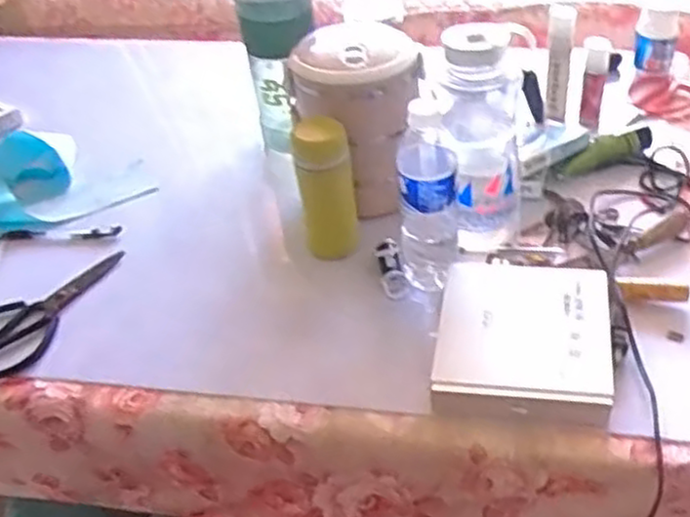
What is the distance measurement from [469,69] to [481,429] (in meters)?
0.352

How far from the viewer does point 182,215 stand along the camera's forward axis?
1.005m

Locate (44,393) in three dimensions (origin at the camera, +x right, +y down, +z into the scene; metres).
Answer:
(-0.296, 0.134, 0.773)

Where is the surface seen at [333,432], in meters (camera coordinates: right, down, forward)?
(-0.010, 0.161, 0.691)

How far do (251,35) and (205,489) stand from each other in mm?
536

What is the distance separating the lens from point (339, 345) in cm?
74.9

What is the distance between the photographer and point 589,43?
0.970 m

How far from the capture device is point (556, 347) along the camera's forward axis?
0.674 m

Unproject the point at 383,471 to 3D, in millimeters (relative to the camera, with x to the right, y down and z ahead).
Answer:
(36, 198, 691)

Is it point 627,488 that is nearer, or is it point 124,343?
point 627,488

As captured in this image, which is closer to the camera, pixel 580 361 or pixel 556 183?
pixel 580 361

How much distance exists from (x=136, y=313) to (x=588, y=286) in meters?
0.522

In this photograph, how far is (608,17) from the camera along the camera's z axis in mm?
1413

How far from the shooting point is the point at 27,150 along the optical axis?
108.8 cm

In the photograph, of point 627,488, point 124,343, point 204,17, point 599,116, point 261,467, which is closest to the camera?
point 627,488

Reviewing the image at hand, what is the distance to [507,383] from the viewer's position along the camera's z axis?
652mm

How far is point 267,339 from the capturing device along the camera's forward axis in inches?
30.62

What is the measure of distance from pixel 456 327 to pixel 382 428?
118 millimetres

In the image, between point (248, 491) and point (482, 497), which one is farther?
point (248, 491)

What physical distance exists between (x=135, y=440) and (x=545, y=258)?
0.466 metres

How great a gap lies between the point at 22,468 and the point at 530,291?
1.852 feet

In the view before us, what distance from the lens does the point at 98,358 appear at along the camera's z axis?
33.85 inches

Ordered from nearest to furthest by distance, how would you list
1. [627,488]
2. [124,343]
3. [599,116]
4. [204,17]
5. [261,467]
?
1. [627,488]
2. [261,467]
3. [124,343]
4. [599,116]
5. [204,17]
